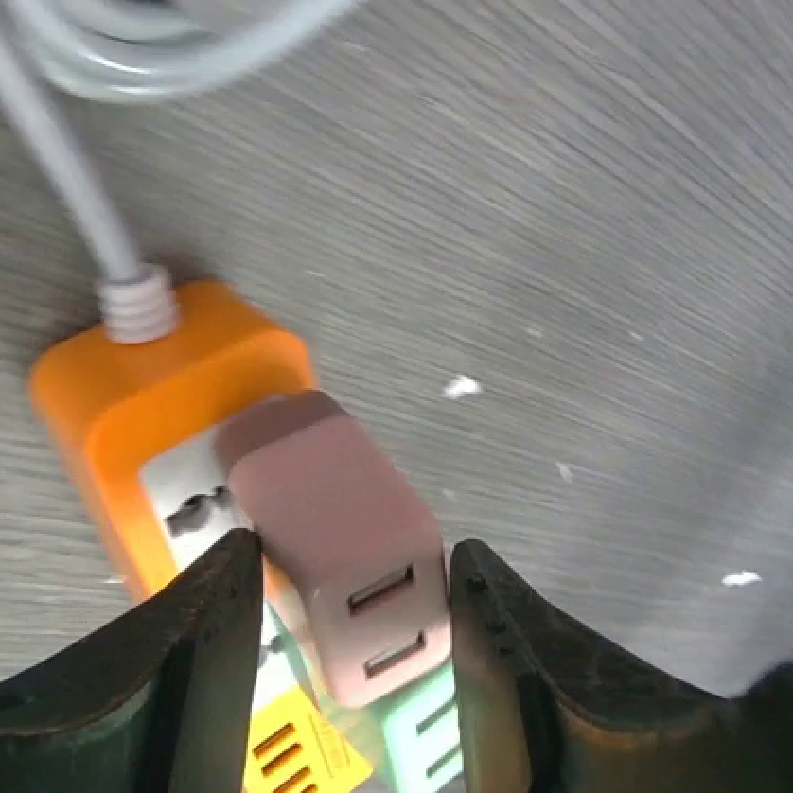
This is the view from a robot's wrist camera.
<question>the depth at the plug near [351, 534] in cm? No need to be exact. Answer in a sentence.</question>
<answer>The plug near [351, 534] is at a depth of 13 cm.</answer>
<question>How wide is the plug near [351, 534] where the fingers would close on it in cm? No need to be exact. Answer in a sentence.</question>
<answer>The span of the plug near [351, 534] from edge to edge is 3 cm.</answer>
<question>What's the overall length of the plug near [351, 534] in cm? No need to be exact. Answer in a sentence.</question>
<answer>The longest visible dimension of the plug near [351, 534] is 6 cm.</answer>
